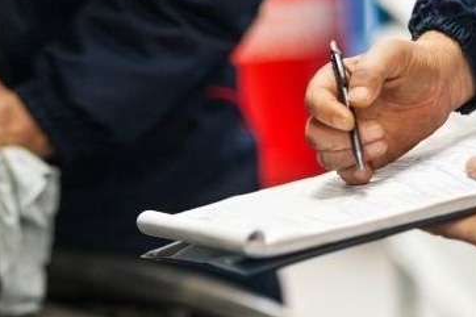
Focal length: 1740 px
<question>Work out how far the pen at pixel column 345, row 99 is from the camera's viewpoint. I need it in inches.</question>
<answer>Approximately 67.6 in.</answer>
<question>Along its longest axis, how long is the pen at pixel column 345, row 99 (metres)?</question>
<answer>close to 0.130 m</answer>
